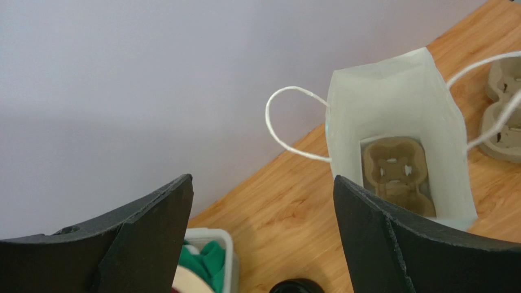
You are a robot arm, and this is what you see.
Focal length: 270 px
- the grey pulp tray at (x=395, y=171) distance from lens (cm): 45.3
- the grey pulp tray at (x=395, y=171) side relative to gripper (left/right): right
